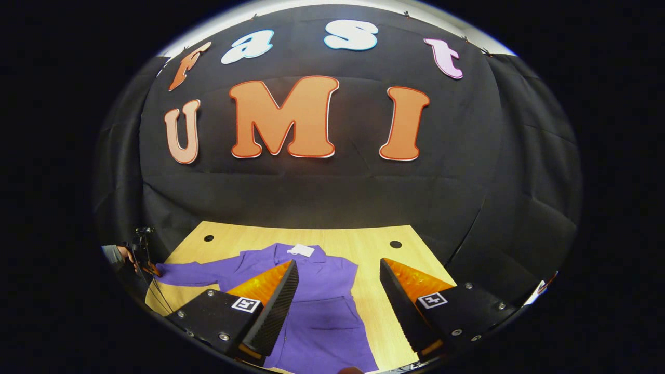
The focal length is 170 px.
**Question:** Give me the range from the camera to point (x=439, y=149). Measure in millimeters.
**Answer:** ~530 millimeters

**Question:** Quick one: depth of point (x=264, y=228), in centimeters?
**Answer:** ~72.1 centimeters

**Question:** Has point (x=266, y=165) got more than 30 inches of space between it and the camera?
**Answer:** no

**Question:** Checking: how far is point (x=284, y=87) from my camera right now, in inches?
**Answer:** ~15.2 inches

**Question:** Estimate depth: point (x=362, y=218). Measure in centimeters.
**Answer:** ~70.5 centimeters

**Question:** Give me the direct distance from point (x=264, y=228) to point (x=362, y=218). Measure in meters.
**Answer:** ~0.454 meters

